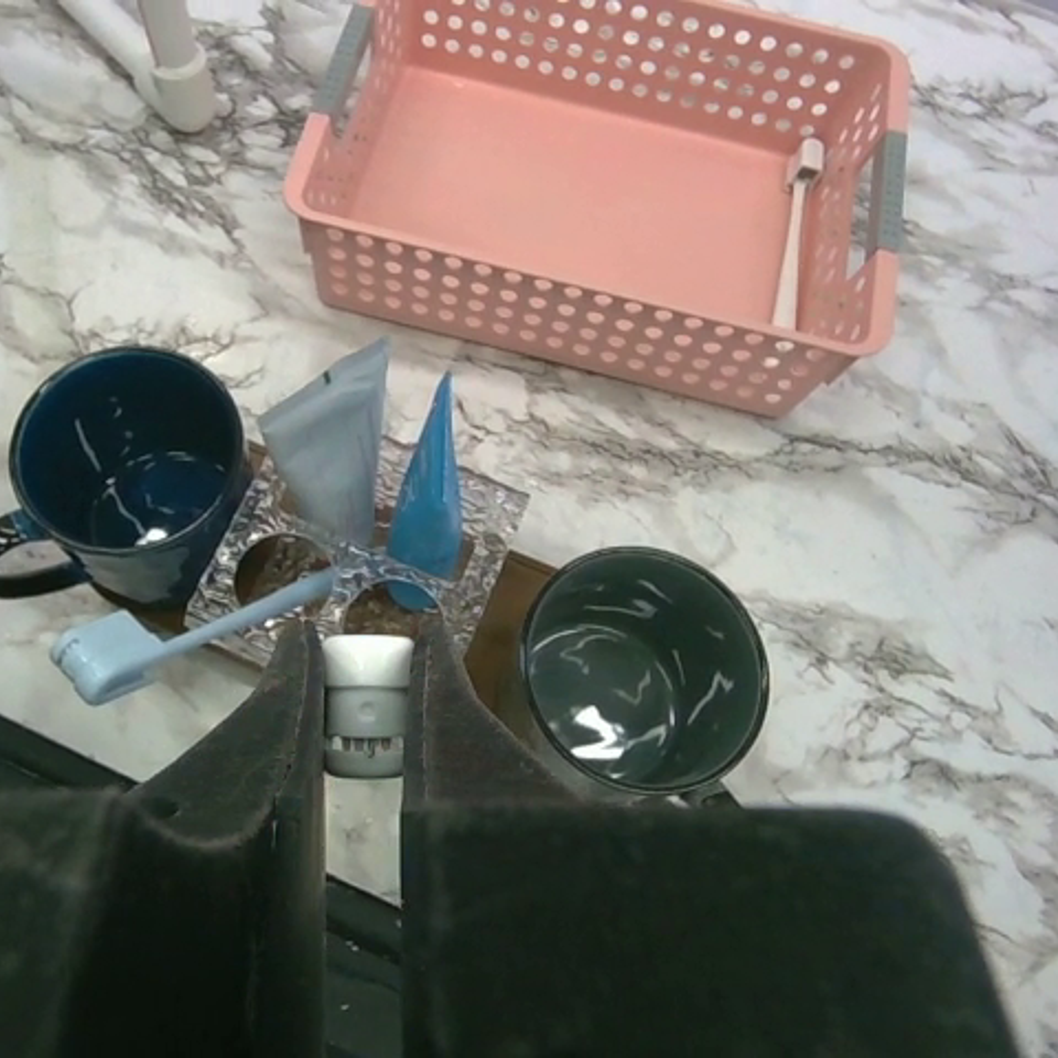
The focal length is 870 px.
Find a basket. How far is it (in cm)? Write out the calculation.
Location: (585, 307)
Edges: (320, 109), (897, 244)
Apparent span = sqrt((897 - 320)^2 + (244 - 109)^2) = 593 px
Actual span ≈ 29.2 cm
Distance from the camera = focal length * actual span / apparent span = 870 * 29.2 / 593 = 42.8 cm
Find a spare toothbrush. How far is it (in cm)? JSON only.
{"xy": [792, 221], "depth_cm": 51.3}
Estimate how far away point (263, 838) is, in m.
0.06
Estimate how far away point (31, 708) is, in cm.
40.5
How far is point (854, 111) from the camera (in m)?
0.49
